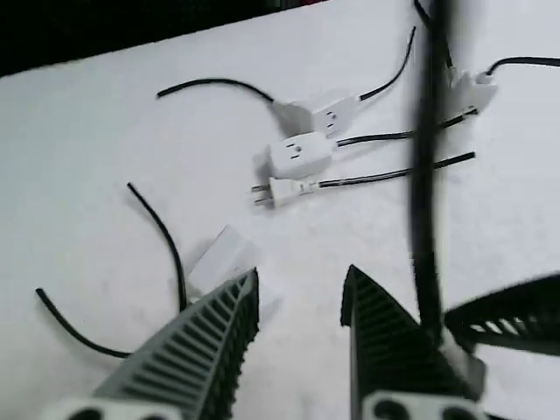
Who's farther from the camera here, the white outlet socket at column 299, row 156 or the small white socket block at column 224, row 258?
the white outlet socket
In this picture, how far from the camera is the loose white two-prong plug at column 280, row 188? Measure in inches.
roughly 11.0 inches
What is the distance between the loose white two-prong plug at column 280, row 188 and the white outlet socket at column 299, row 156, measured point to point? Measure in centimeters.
roughly 2.8 centimeters
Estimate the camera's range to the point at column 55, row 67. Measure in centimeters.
roughly 32.7 centimeters
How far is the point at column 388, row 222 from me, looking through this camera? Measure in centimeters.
roughly 27.1 centimeters
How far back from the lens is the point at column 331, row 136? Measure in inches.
roughly 11.8 inches
